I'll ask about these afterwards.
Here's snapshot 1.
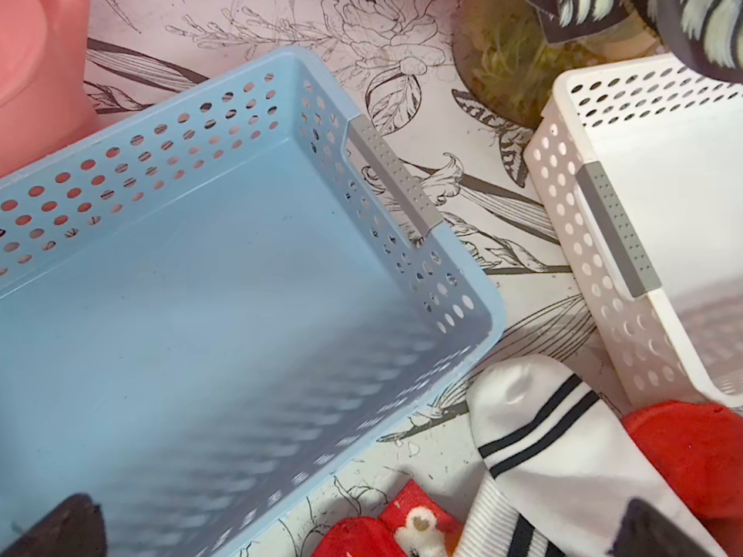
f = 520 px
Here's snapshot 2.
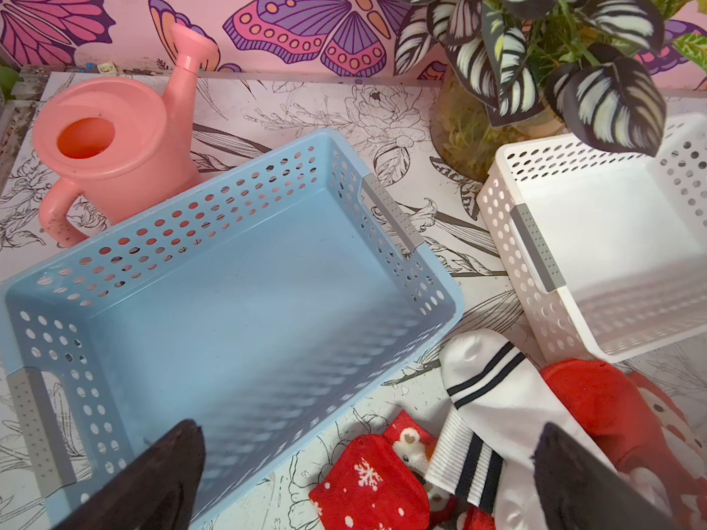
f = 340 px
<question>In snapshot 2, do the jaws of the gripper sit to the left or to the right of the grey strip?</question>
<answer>left</answer>
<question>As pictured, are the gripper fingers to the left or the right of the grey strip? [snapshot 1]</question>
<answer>left</answer>
